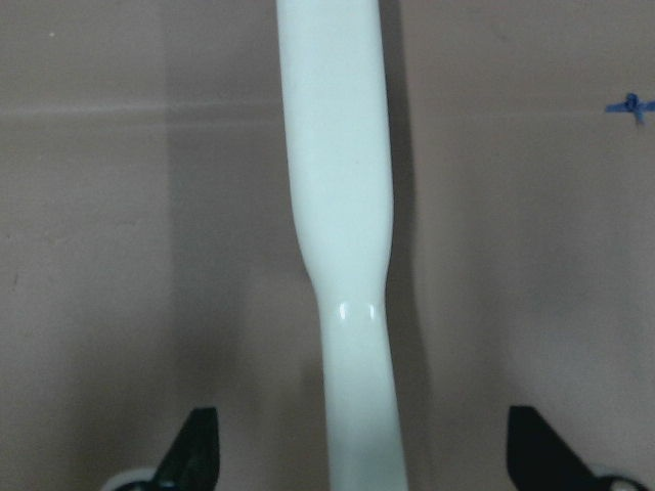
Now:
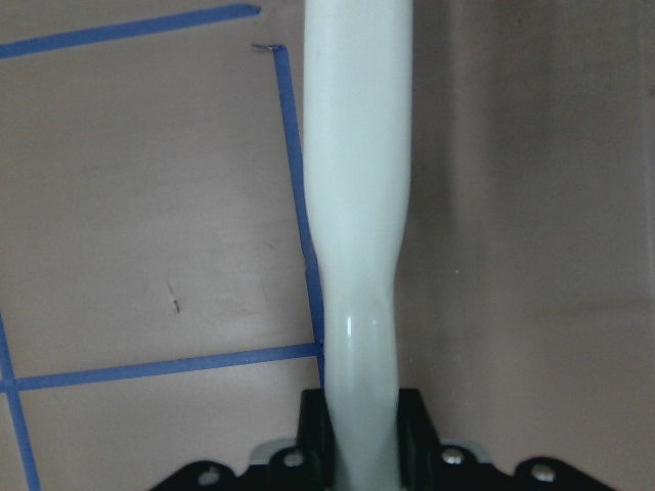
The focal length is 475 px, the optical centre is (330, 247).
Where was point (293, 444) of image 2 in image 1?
on the gripper
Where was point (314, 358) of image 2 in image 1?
out of view
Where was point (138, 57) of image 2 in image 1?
out of view
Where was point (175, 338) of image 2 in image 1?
out of view
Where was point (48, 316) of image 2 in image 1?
out of view
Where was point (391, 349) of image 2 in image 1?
moved
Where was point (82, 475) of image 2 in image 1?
out of view
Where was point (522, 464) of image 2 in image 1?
on the gripper
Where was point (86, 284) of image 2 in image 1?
out of view
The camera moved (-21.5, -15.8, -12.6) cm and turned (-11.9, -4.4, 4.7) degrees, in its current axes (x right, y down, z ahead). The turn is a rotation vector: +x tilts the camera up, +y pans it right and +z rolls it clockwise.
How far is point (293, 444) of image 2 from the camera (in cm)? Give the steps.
Same point in image 1: it moves with the camera, so can't triangulate
Estimated depth ≈ 12.0 cm
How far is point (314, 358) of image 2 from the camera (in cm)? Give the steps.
Same point in image 1: out of view, so can't triangulate
Estimated depth ≈ 35.2 cm
